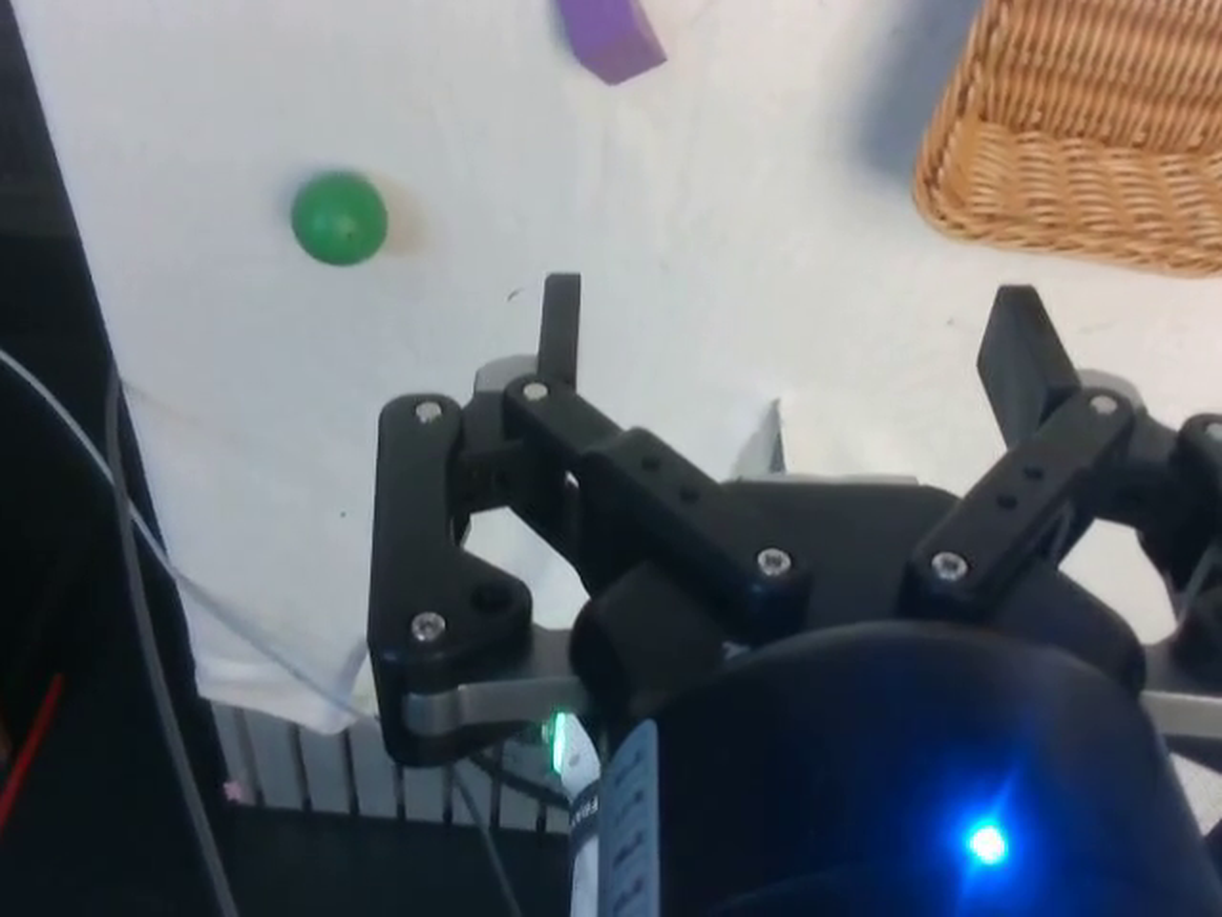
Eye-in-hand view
If a printer prints this photo starting from its top edge, which of the block at (611, 37) or the green ball gets printed first?
Answer: The block.
For someone standing in front of the camera and facing it, is the green ball to their left or right?
Answer: Right.
If the green ball and the block at (611, 37) were packed into a tray keeping their left-to-right order from the photo, which end would the green ball go in, left or right?
Answer: Left.
Would you be wrong to say the basket at (1091, 134) is in neither the centre nor the right of the picture?
Answer: Yes.
After rotating the image 180 degrees, would the green ball be shown lower than the block at (611, 37)?
Answer: No.
